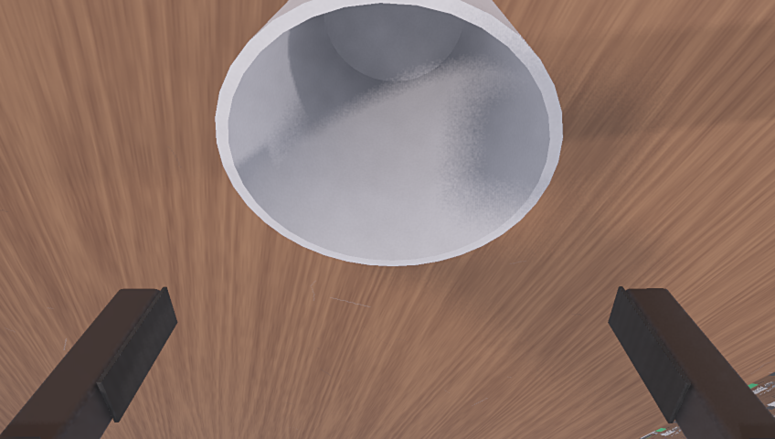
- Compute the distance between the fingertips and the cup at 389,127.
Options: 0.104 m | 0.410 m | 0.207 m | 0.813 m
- 0.104 m
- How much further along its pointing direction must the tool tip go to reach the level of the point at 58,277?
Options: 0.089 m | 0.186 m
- 0.186 m
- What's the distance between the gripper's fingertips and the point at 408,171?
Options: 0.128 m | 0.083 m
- 0.083 m
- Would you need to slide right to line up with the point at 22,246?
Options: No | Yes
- No
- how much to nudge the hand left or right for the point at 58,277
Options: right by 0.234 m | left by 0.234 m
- left by 0.234 m
